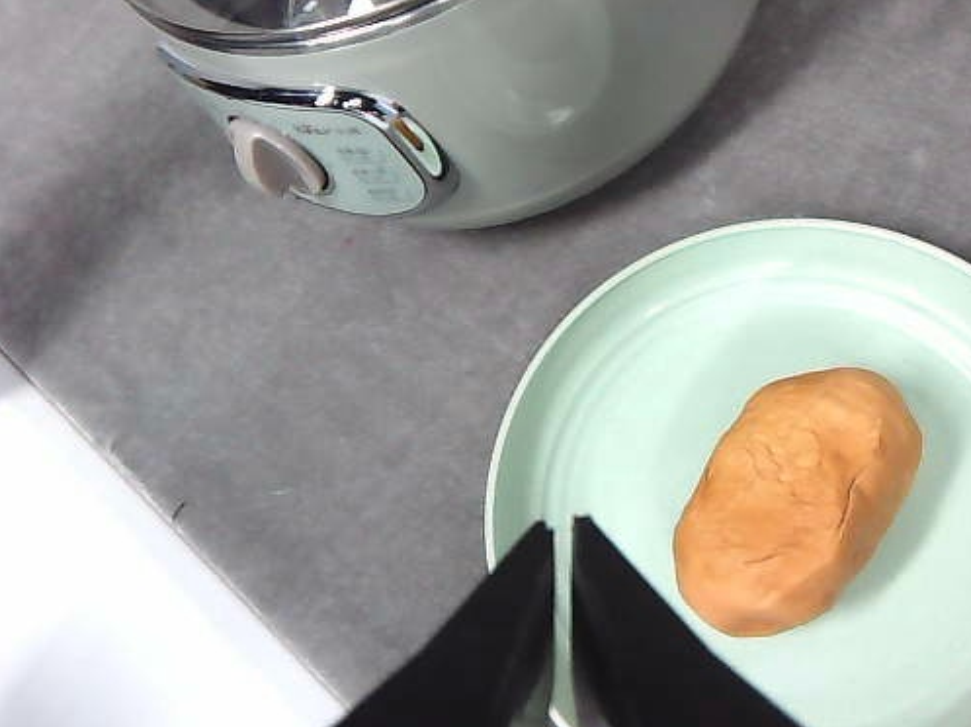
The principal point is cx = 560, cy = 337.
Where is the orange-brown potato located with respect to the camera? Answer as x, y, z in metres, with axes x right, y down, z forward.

(0.069, 0.040, 0.248)

